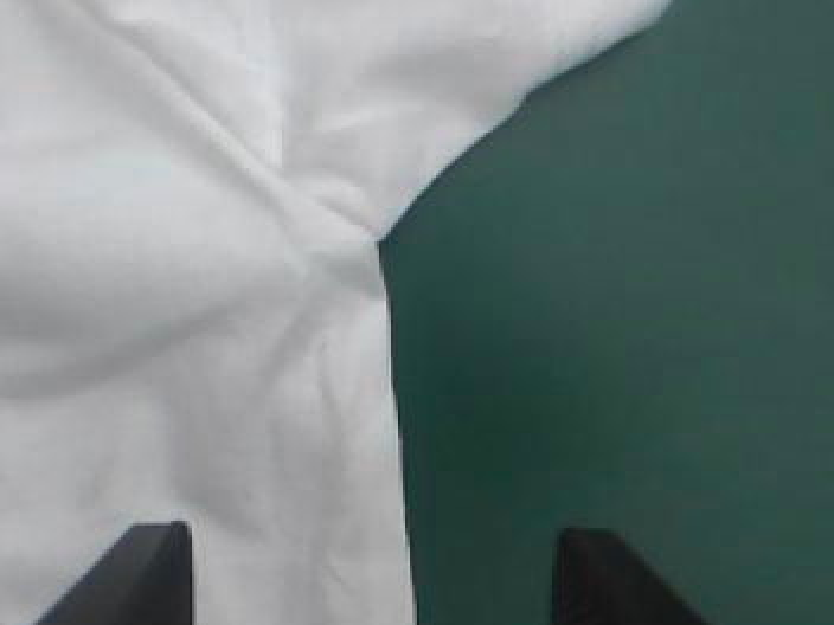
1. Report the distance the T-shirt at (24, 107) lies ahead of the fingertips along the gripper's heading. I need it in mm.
around 102 mm
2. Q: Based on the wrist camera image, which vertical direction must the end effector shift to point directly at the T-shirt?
up
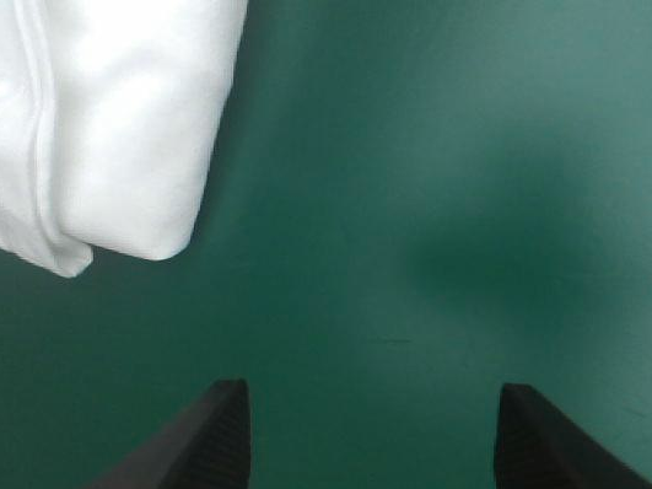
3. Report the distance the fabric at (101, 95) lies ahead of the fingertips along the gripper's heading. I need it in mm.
around 85 mm
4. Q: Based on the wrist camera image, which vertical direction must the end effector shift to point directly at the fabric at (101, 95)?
up
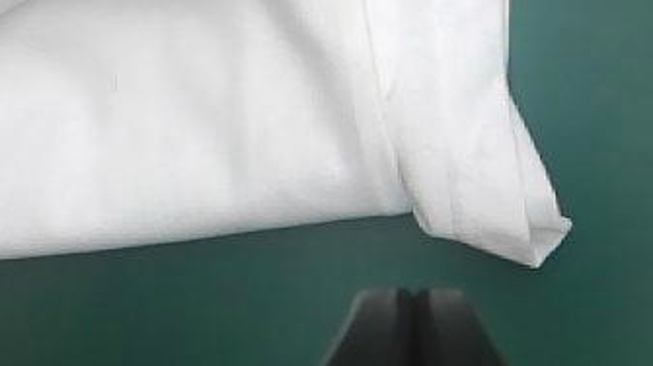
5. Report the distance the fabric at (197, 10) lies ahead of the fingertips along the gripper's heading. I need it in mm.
around 207 mm
